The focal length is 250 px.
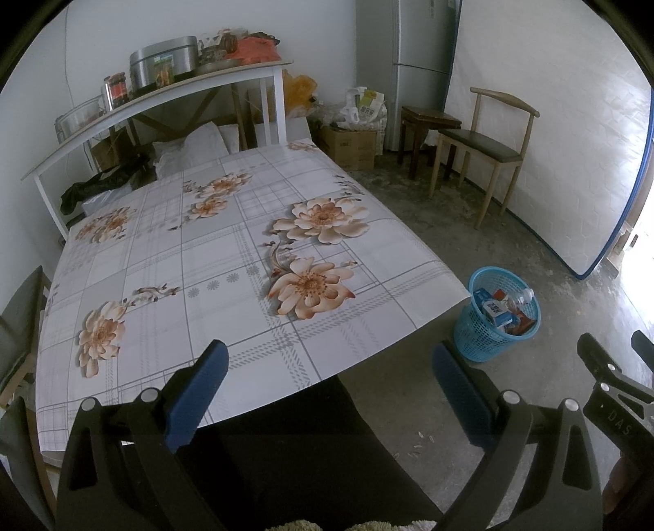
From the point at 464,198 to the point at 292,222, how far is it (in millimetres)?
1318

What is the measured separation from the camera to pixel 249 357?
0.196 meters

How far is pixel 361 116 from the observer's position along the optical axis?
55.39 inches

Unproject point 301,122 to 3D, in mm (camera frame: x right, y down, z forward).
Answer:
(-159, -979, 1397)

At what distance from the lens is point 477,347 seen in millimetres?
575

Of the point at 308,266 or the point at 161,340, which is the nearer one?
the point at 161,340

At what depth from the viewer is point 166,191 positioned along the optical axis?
43.8 cm

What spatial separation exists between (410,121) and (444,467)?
61.89 inches

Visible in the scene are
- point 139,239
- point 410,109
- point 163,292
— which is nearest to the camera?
point 163,292

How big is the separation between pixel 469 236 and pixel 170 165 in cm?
144.4

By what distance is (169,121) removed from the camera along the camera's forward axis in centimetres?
119.5

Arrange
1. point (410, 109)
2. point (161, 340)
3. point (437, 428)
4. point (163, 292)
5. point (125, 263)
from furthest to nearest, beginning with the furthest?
point (410, 109) > point (437, 428) > point (125, 263) > point (163, 292) > point (161, 340)

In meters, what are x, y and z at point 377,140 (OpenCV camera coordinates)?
(0.345, -0.913, 1.509)

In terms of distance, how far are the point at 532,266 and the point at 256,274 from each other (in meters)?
1.214

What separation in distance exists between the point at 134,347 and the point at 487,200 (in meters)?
1.263

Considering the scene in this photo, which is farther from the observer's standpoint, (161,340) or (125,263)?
(125,263)

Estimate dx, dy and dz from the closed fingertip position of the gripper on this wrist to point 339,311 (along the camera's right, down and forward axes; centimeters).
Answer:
(1.2, -0.3, 9.7)

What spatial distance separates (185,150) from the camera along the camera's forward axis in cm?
100.7

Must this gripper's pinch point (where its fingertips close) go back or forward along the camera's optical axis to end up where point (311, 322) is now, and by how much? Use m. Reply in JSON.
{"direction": "forward", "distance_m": 0.089}

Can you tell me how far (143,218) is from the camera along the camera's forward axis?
1.211 feet

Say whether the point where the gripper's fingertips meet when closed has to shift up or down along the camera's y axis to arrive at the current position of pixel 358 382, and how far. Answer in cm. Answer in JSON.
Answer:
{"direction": "down", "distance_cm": 24.4}

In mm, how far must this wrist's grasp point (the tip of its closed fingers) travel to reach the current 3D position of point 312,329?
85

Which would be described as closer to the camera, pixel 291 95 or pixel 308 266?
pixel 308 266

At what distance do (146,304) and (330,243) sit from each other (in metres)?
0.230

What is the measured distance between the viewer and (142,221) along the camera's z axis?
0.363 meters

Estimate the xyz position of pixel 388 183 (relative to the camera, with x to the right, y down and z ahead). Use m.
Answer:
(0.353, -0.531, 1.350)

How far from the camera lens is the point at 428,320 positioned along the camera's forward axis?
0.220m
